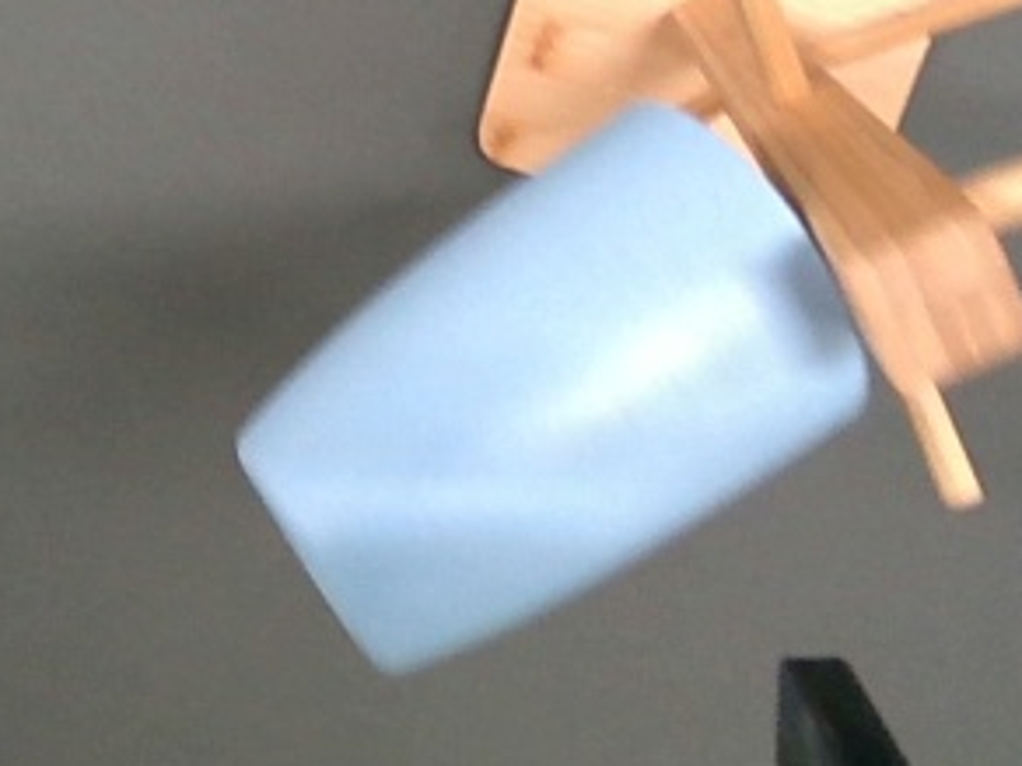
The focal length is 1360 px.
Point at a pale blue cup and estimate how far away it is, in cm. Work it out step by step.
Location: (624, 344)
Edge pixels: (302, 556), (800, 224)
Apparent size = sqrt((800 - 302)**2 + (556 - 224)**2) = 599 px
Real size ~ 10.8 cm
Depth = focal length * real size / apparent size = 1360 * 10.8 / 599 = 24.5 cm
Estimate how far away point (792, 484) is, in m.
0.597
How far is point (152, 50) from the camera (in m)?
0.565
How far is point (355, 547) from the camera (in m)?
0.240
